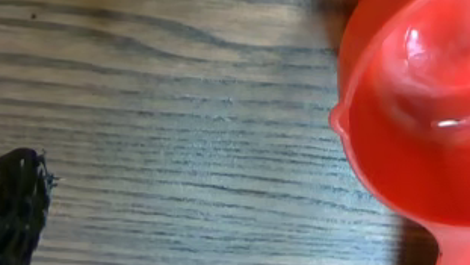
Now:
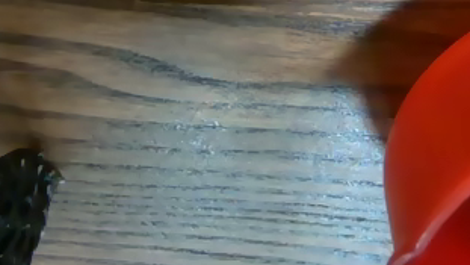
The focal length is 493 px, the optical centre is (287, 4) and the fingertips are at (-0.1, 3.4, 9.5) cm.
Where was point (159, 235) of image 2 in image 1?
[190, 172]
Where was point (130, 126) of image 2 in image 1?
[173, 81]
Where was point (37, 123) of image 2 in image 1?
[105, 78]
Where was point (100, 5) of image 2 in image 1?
out of view
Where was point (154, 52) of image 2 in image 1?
[194, 22]
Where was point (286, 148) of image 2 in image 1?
[287, 99]
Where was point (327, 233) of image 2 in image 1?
[319, 172]
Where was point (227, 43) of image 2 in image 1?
[245, 15]
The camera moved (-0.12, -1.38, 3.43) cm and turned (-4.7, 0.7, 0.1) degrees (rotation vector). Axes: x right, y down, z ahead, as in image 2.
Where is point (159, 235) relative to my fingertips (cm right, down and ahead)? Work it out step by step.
Match in image 1: (190, 172)
Lens distortion: small
With the camera's turn undone = (190, 172) rotated by (4.7, -0.7, -0.1) degrees = (186, 129)
Disparity in y = 129 - 235 = -106 px
Pixels from centre = 129 - 4 = 125 px
Depth = (focal length × move down - pixels from centre × move ahead) / disparity = (493 × (-1.38) - 125 × 3.43) / (-106) = (-680.34 - 428.75) / (-106) = -1109.09 / (-106) = 10.5 cm
Right of the camera = (x - centre x) × depth / focal length = (159 - 287) × 10.5 / 493 = -2.7 cm
Down from the camera = (y - centre y) × depth / focal length = (235 - 4) × 10.5 / 493 = 4.9 cm
Offset = (right, down, depth) - fingertips = (-2.7, 4.9, 10.5) - (-0.1, 3.4, 9.5) = (-2.6, 1.5, 1.0) cm
Between the fingers? no
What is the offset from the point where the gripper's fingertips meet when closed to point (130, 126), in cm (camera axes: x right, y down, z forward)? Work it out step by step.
Match in image 1: (173, 81)
Lens distortion: small
With the camera's turn undone = (173, 81) rotated by (4.7, -0.7, -0.1) degrees = (168, 40)
Disparity in y = 40 - 126 = -86 px
Pixels from centre = 40 - 4 = 36 px
Depth = (focal length × move down - pixels from centre × move ahead) / disparity = (493 × (-1.38) - 36 × 3.43) / (-86) = (-680.34 - 123.48) / (-86) = -803.82 / (-86) = 9.3 cm
Right of the camera = (x - centre x) × depth / focal length = (130 - 287) × 9.3 / 493 = -3.0 cm
Down from the camera = (y - centre y) × depth / focal length = (126 - 4) × 9.3 / 493 = 2.3 cm
Offset = (right, down, depth) - fingertips = (-3.0, 2.3, 9.3) - (-0.1, 3.4, 9.5) = (-2.9, -1.1, -0.2) cm
Between the fingers? maybe
